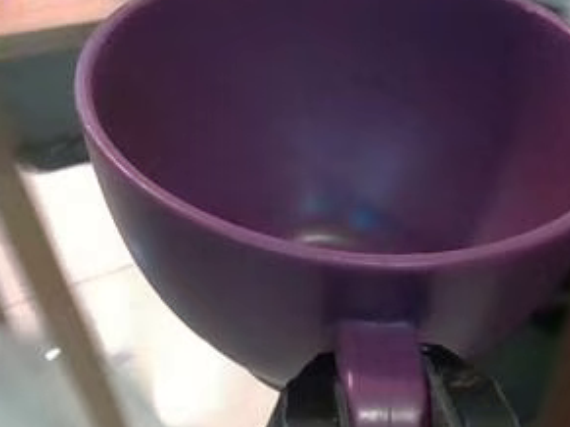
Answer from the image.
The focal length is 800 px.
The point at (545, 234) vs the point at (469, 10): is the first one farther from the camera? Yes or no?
no
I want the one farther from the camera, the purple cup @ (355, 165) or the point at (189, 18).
the purple cup @ (355, 165)
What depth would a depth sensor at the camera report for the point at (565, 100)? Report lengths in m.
around 0.135 m
